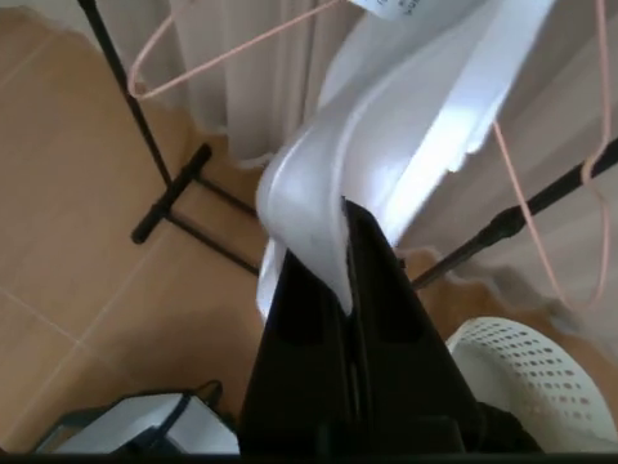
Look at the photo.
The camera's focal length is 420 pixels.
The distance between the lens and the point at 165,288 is 131 cm.
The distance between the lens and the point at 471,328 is 107 cm.
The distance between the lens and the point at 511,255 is 115 cm.
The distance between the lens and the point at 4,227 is 132 cm.
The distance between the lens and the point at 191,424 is 95 cm.
